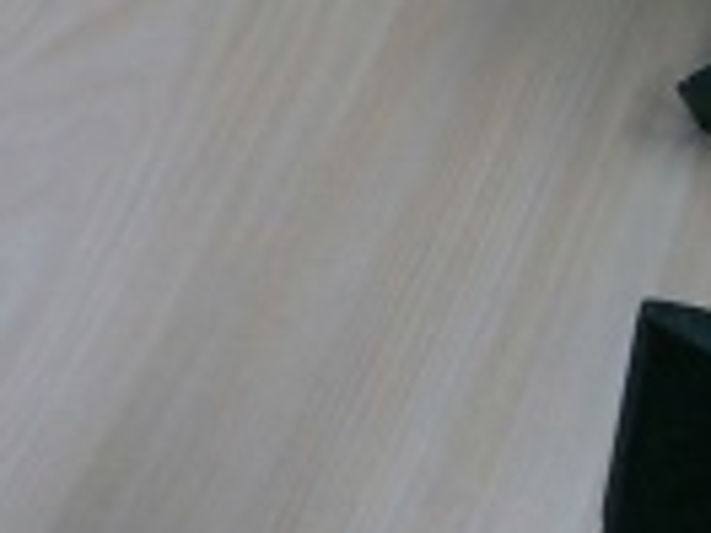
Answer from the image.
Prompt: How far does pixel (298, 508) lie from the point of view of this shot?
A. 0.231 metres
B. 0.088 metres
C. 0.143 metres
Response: A

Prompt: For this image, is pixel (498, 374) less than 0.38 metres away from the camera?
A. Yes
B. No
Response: A

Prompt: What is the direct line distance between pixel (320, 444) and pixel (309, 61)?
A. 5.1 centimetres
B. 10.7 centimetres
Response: B

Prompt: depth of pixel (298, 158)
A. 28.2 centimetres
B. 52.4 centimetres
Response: A

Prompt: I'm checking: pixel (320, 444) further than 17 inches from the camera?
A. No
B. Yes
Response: A

